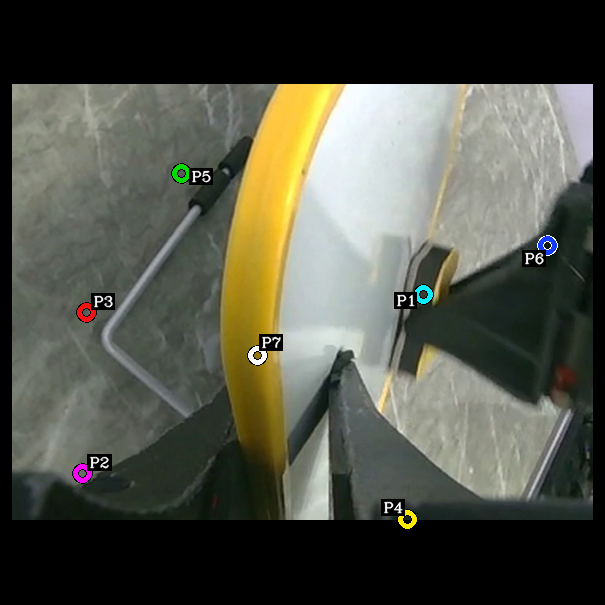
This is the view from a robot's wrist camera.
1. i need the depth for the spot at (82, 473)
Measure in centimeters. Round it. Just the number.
26
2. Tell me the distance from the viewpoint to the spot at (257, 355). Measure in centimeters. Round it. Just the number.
9
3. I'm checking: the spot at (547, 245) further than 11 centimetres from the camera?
Yes.
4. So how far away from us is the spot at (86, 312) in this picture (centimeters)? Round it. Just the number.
27
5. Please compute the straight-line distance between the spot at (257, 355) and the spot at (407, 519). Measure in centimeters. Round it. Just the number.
5
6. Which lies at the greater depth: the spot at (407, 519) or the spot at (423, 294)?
spot at (423, 294)
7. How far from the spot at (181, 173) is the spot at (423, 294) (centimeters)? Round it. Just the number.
14
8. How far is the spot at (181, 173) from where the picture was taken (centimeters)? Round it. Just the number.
31
